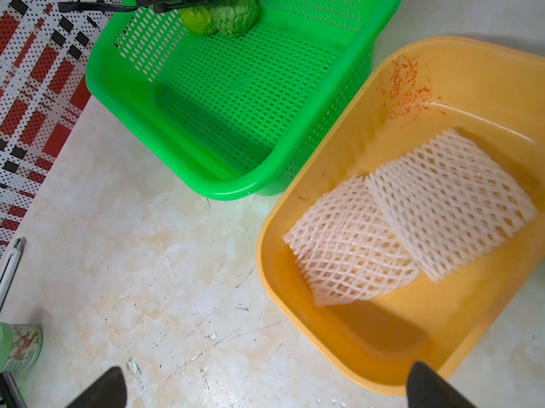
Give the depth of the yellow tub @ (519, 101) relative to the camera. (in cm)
about 22.3 cm
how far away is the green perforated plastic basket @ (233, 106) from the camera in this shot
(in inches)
about 15.5 in
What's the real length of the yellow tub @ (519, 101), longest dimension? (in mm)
about 243 mm
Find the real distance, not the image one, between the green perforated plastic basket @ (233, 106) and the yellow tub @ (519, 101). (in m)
about 0.300 m
